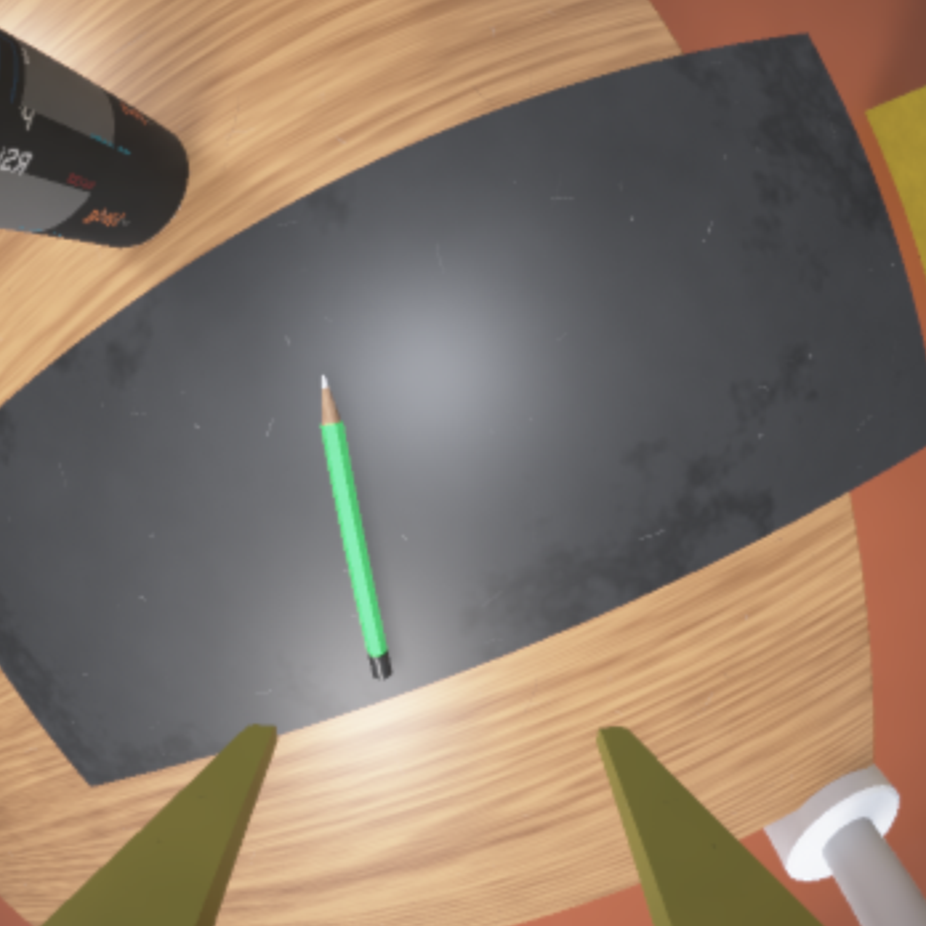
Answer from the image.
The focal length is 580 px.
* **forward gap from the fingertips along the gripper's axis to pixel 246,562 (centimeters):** 12.7
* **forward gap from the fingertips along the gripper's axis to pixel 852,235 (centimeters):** 12.5
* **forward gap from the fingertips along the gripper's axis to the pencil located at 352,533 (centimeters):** 11.9
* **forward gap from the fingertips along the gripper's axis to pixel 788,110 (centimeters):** 12.4
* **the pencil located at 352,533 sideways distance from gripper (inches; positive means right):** -1.3
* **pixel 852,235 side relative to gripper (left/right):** right
